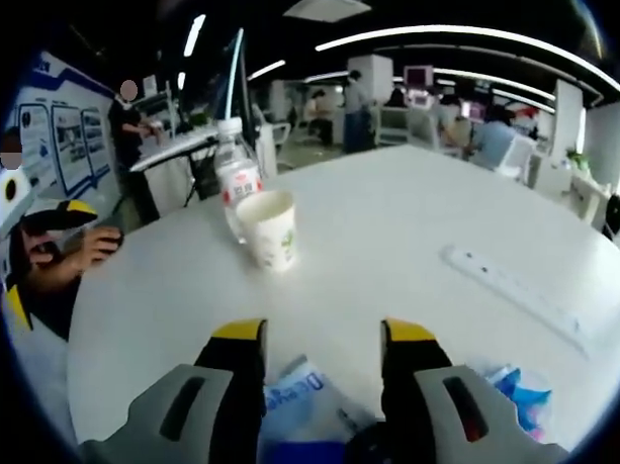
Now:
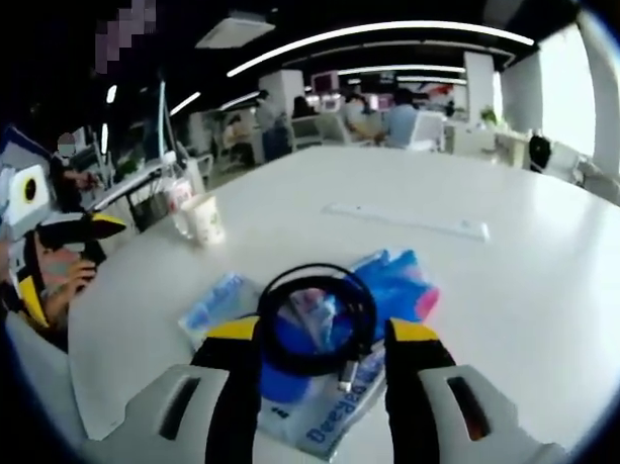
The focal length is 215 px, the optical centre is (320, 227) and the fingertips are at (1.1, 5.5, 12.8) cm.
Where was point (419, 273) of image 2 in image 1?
[548, 413]
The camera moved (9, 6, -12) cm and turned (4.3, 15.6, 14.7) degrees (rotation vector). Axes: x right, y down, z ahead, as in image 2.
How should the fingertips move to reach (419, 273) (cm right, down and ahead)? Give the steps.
In image 1: (548, 413)
Lens distortion: too large to triangulate
Depth by eye ≈ 20.5 cm
Right of the camera ≈ 10.4 cm
Down from the camera ≈ 4.9 cm
From the fingertips = (right, down, depth) - fingertips = (10.4, 4.9, 20.5) - (1.1, 5.5, 12.8) = (9.3, -0.6, 7.7) cm
Would closing now pinch that exact spot? no
